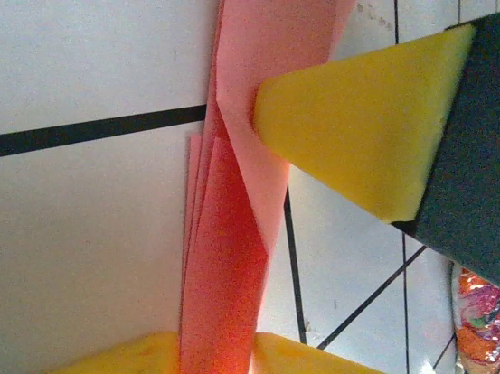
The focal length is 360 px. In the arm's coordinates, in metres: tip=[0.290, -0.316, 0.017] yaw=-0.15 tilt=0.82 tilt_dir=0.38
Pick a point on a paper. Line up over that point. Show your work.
Paper: pixel (266, 38)
Where the gripper would land: (199, 341)
Error right in the picture ≈ 0.023 m
Error up in the picture ≈ 0.085 m
Picture right, in the arm's axes = (cos(yaw), sin(yaw)) = (cos(-0.15), sin(-0.15)) = (0.989, -0.149)
Picture up, in the arm's axes = (-sin(yaw), cos(yaw)) = (0.149, 0.989)
Move = error right · picture right + error up · picture up = 0.023 · (0.989, -0.149) + 0.085 · (0.149, 0.989) = (0.035, 0.081) m
Target = tip + move = (0.290, -0.316) + (0.035, 0.081) = (0.325, -0.235) m
Distance to move = √(0.035² + 0.081²) = 0.088 m
Already lined up (within 0.02 m)? 0.088 ≥ 0.02, so no
